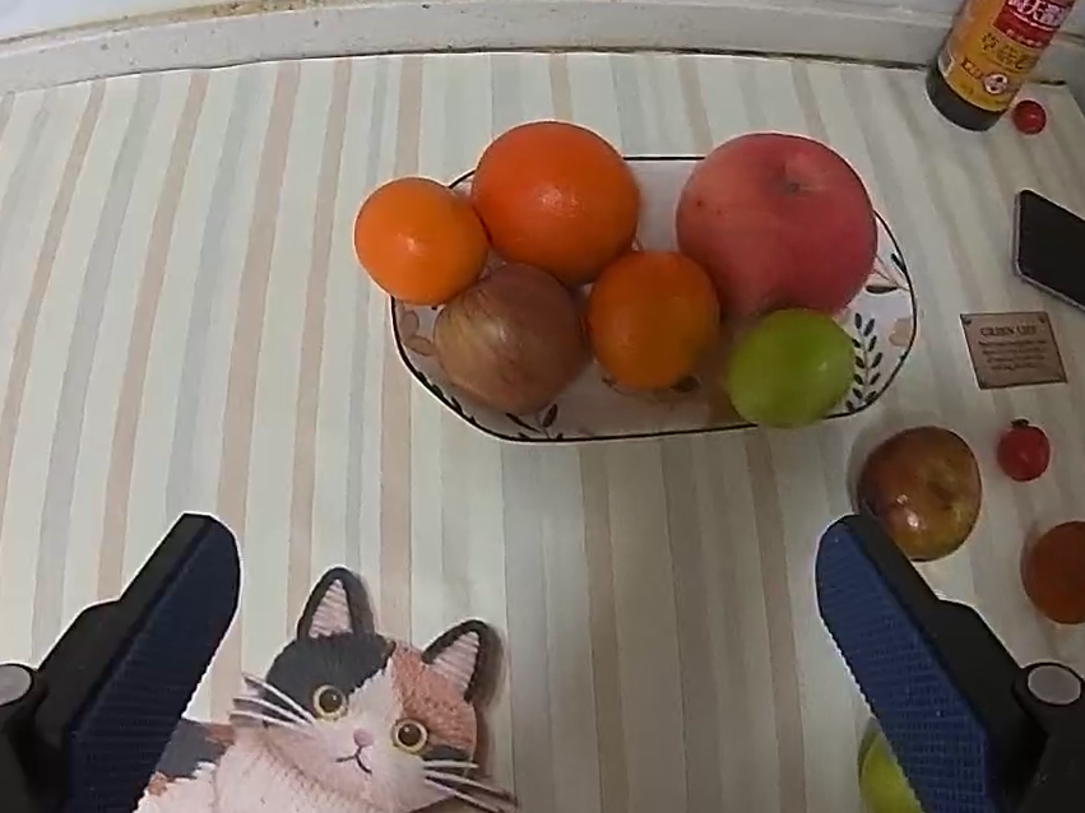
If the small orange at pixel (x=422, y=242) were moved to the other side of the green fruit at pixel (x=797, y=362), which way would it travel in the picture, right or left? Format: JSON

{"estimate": "right"}

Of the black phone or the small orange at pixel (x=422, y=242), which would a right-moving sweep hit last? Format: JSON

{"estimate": "the black phone"}

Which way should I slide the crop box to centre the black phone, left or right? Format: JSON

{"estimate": "right"}

